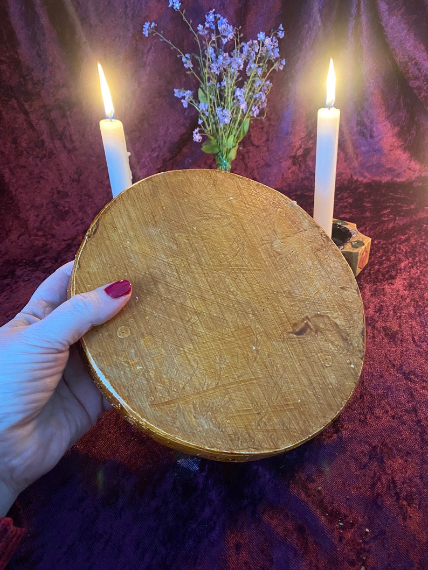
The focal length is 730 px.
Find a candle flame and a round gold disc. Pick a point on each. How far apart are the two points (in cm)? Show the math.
Candle flame: pixel (105, 94), depth: about 54.0 cm
Round gold disc: pixel (221, 316), depth: about 40.9 cm
Offset in the image plane: about 17.9 cm
Depth offset = 54.0 - 40.9 = 13.1 cm
Straight-line distance = sqrt(offset in the image plane^2 + depth offset^2) = sqrt(17.9^2 + 13.1^2) = 22.2 cm
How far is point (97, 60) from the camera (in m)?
0.645
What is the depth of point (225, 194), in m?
0.451
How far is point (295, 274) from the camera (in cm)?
43.8
